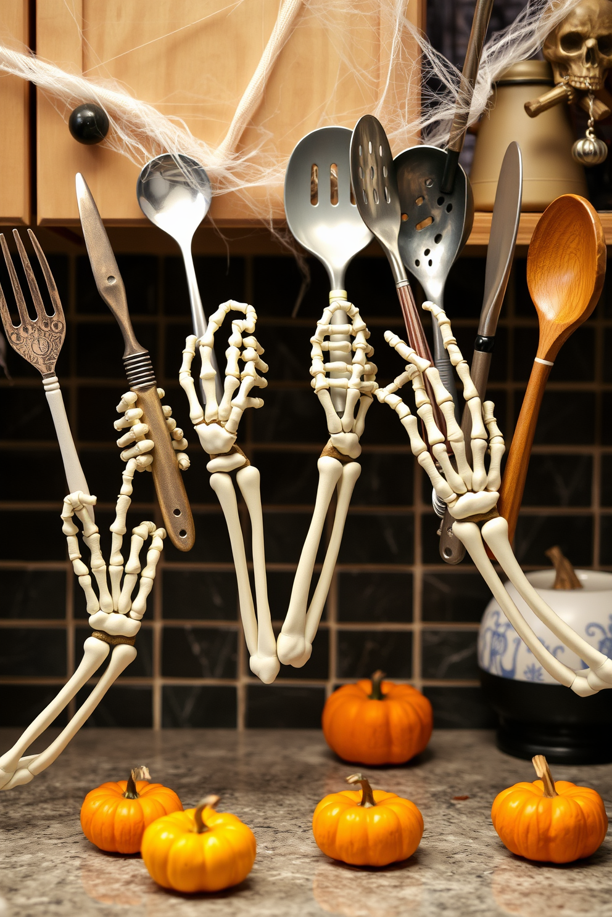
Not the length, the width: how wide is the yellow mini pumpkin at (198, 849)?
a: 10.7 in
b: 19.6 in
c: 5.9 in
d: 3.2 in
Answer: d
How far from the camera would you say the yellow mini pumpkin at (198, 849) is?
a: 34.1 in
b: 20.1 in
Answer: a
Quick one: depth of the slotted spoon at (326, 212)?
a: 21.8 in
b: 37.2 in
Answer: b
